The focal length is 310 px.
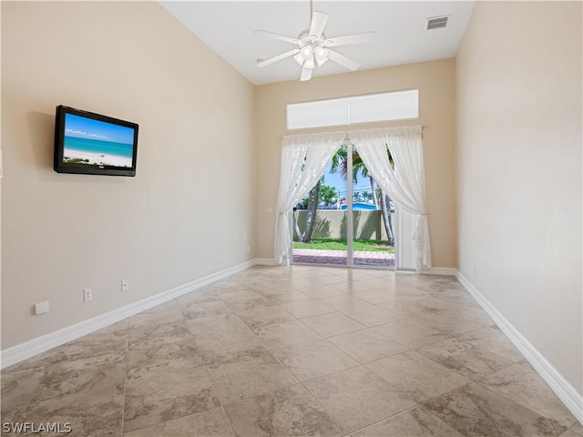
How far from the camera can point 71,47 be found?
277cm

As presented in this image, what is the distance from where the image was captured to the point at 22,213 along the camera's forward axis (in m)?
2.40

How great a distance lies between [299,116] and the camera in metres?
6.18

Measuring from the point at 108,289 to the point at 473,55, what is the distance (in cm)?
516

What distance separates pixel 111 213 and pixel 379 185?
422 cm

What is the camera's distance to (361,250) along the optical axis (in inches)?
236

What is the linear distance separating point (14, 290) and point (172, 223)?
1.86 metres

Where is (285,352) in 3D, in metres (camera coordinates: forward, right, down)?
(2.51, -0.05, 1.10)

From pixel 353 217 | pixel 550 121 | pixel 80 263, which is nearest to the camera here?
pixel 550 121

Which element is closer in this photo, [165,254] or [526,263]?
[526,263]

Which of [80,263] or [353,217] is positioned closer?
[80,263]

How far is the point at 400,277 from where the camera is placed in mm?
5156

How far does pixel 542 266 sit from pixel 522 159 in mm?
876

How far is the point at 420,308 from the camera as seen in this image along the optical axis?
11.7 ft

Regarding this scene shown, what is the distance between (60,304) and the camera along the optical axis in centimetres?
271

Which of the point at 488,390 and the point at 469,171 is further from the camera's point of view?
the point at 469,171

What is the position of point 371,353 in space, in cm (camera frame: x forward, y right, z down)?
(248, 64, 109)

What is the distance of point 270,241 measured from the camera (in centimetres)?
629

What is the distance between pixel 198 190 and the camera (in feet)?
15.0

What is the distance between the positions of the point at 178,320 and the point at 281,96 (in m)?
4.69

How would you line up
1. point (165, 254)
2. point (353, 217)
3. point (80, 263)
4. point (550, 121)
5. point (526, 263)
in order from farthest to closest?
point (353, 217) > point (165, 254) > point (80, 263) > point (526, 263) > point (550, 121)

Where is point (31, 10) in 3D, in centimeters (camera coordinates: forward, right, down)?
(246, -207, -166)

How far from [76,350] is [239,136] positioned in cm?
420
